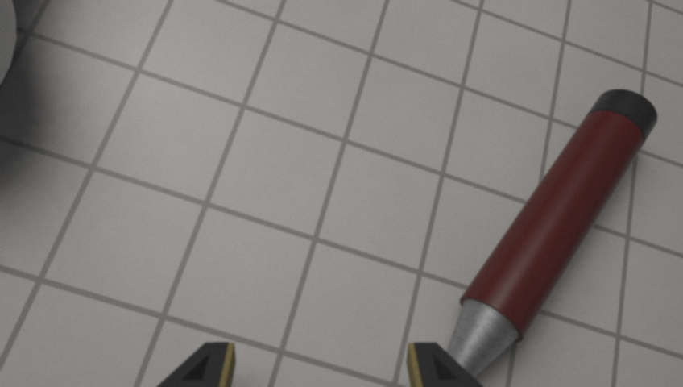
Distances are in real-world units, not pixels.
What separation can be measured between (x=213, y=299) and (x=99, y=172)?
44 millimetres

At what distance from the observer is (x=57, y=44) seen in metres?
0.148

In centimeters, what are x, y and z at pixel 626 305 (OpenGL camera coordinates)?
(8.2, -3.2, -15.8)

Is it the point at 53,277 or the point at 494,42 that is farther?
the point at 494,42

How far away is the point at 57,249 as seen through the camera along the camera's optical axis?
0.133m

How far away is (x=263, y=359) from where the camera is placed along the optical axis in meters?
0.135

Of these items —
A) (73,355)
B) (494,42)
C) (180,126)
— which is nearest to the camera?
(73,355)

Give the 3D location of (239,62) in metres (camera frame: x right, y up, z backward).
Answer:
(-0.029, 0.038, -0.157)

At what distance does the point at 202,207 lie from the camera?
143 mm

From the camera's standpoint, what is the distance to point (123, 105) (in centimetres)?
14.7

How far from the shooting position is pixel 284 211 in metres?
0.147

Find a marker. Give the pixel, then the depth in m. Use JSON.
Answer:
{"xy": [550, 229], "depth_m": 0.140}

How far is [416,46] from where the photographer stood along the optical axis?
0.170 metres

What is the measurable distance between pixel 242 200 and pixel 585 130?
0.099 metres

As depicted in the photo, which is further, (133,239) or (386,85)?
(386,85)

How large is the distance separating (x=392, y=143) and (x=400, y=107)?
12mm

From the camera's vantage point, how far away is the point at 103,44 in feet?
0.494
